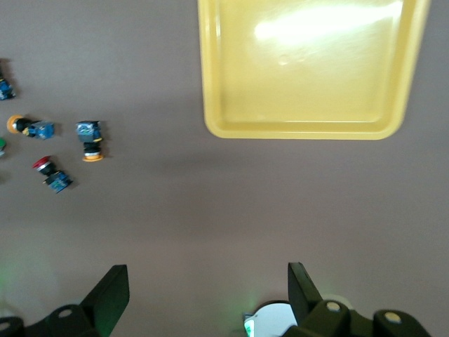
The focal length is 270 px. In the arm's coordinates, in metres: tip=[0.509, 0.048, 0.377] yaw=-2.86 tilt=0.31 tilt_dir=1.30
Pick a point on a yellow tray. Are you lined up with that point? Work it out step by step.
Yellow tray: at (309, 63)
Where the gripper would land: (250, 130)
Error right in the image ≈ 0.096 m
Error up in the image ≈ 0.112 m
Image right, in the arm's axes = (cos(yaw), sin(yaw)) = (cos(-2.86), sin(-2.86)) = (-0.961, -0.278)
Image up, in the arm's axes = (-sin(yaw), cos(yaw)) = (0.278, -0.961)
Move = error right · image right + error up · image up = 0.096 · (-0.961, -0.278) + 0.112 · (0.278, -0.961) = (-0.061, -0.134) m
New position = tip + move = (0.509, 0.048) + (-0.061, -0.134) = (0.448, -0.086) m
Distance to move = √((-0.061)² + (-0.134)²) = 0.147 m
Lined up (within 0.02 m)? 0.147 ≥ 0.02, so no
